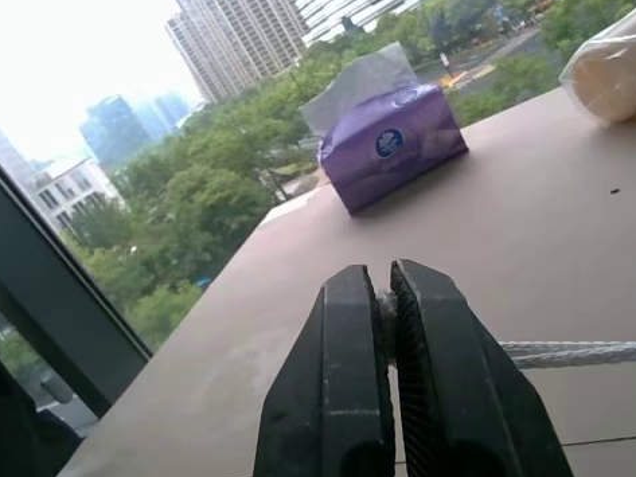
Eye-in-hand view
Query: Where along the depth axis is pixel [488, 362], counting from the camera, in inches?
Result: 2.7 in
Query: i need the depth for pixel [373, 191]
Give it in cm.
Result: 51.3 cm
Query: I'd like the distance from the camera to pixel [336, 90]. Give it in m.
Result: 0.529 m
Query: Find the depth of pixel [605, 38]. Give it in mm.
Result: 354 mm
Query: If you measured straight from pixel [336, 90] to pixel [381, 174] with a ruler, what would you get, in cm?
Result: 9.8 cm
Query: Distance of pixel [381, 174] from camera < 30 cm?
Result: no
